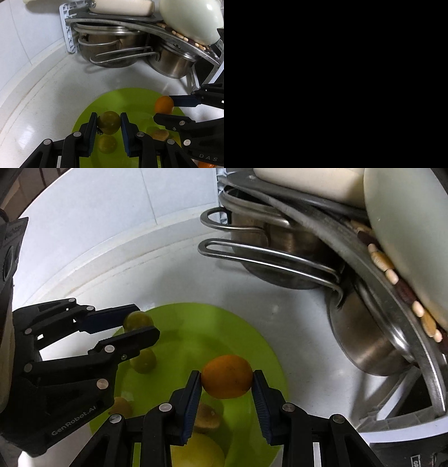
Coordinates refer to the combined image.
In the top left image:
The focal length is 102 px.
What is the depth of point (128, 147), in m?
0.070
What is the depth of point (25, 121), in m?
0.163
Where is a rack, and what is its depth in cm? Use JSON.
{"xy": [70, 31], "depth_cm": 23.6}
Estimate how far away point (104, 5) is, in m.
0.157
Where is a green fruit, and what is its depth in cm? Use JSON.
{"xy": [109, 122], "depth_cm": 10.6}
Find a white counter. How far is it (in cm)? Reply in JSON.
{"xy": [43, 101], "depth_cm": 19.9}
